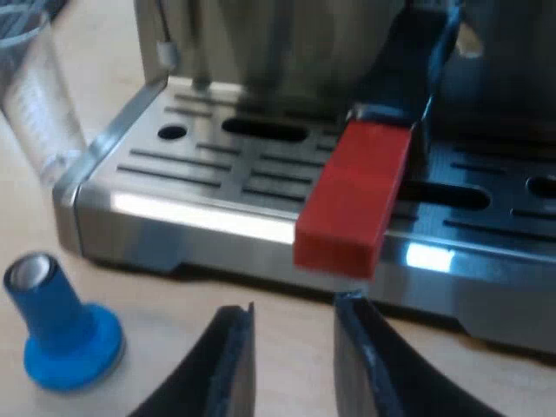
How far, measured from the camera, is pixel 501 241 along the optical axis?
0.260 m

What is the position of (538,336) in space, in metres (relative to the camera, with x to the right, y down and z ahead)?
(0.121, 0.057, 0.258)

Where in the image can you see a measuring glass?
[39, 95]

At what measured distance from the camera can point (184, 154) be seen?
324mm

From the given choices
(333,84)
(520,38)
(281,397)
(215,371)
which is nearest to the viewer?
(215,371)

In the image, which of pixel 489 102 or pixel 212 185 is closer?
pixel 212 185

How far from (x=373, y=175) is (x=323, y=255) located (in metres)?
0.027

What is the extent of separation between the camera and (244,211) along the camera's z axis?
0.938 ft

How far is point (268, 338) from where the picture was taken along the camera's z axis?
0.965ft

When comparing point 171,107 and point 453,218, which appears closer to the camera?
point 453,218

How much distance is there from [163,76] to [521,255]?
0.880 feet

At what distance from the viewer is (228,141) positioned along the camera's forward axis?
331 millimetres

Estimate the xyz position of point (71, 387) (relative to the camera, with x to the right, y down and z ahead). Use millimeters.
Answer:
(-109, 86, 272)

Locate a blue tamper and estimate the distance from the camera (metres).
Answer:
[58, 335], 0.262 metres

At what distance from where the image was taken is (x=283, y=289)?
0.317 metres

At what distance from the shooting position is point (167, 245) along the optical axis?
29.9 centimetres

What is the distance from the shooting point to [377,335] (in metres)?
0.088

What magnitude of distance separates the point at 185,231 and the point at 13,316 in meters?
0.119

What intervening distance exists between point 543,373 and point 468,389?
0.040 metres
